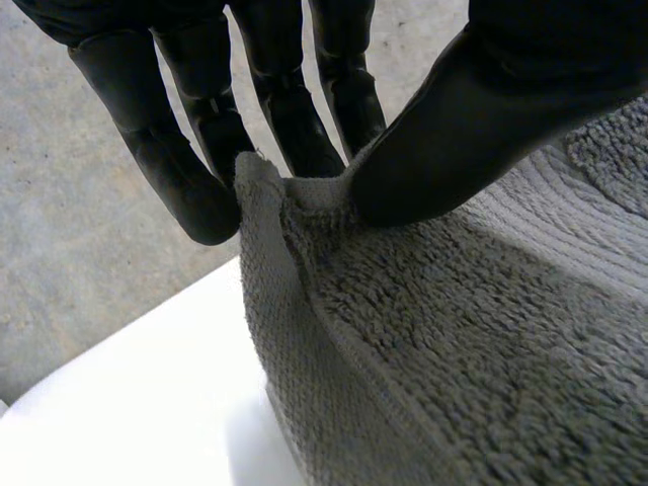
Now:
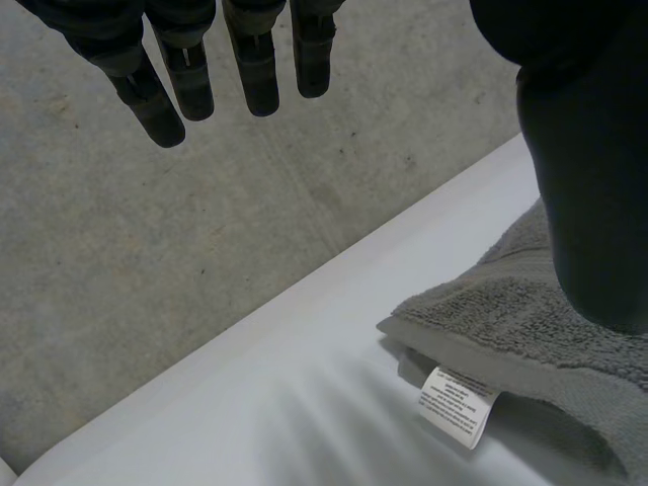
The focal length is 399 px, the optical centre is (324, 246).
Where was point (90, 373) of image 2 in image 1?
[89, 292]
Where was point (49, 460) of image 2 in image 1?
[45, 388]
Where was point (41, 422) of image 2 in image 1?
[32, 347]
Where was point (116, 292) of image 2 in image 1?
[119, 196]
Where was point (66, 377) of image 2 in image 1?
[60, 295]
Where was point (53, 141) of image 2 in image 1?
out of view
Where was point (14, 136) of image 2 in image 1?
out of view
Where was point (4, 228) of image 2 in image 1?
out of view
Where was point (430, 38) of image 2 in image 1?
out of view
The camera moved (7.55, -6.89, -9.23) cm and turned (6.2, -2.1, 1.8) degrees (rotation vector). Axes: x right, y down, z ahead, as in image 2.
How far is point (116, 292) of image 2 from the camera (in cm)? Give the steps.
Same point in image 1: (119, 196)
Lens distortion: small
With the camera's turn undone = (119, 196) rotated by (-6.2, 2.1, -1.8) degrees = (138, 246)
Parallax in y = 246 - 292 = -46 px
Pixels from centre = 246 - 246 = 0 px
Depth = (focal length * move down - pixels from centre * move ahead) / parallax = (399 * (-6.89) - 0 * (-9.23)) / (-46) = (-2749.11 - 0) / (-46) = -2749.11 / (-46) = 59.8 cm
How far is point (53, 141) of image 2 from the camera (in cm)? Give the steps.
Same point in image 1: out of view, so can't triangulate
Estimated depth ≈ 55.6 cm
